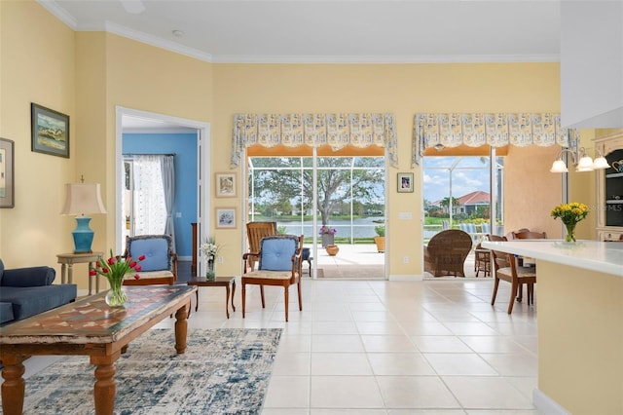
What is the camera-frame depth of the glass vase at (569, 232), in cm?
303.3
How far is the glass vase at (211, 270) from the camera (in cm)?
454.7
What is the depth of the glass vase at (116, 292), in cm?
272.1
